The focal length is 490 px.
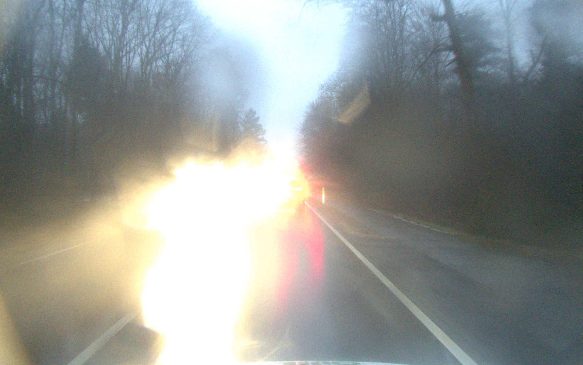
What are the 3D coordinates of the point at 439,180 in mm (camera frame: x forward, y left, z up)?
(29269, -8562, -41)

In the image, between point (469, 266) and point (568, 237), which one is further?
point (568, 237)

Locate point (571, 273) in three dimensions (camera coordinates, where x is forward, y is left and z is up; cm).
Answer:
(885, -496, -162)

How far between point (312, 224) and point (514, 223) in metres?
8.97

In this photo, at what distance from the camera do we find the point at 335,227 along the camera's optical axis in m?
16.0

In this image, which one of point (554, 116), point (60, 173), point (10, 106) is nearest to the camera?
point (554, 116)

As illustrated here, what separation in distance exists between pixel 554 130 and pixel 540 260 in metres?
7.51

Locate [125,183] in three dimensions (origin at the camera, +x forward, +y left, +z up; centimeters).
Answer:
(4104, 1427, -35)

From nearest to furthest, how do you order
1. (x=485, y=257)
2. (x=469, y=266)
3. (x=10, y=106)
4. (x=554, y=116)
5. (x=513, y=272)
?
1. (x=513, y=272)
2. (x=469, y=266)
3. (x=485, y=257)
4. (x=554, y=116)
5. (x=10, y=106)

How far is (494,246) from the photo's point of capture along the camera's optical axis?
1246cm

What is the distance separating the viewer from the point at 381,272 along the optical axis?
819cm

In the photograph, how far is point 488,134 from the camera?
22.2 metres

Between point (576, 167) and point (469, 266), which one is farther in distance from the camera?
point (576, 167)

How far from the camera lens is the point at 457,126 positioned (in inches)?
1155

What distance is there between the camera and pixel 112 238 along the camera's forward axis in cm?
1449

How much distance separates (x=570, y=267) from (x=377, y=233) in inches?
225

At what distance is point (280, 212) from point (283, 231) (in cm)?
79

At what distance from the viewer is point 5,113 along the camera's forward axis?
83.9ft

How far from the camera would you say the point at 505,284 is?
7557mm

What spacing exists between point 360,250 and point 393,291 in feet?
11.8

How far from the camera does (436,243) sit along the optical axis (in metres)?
12.4

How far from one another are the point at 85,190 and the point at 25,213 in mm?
11912

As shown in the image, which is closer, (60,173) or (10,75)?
(10,75)
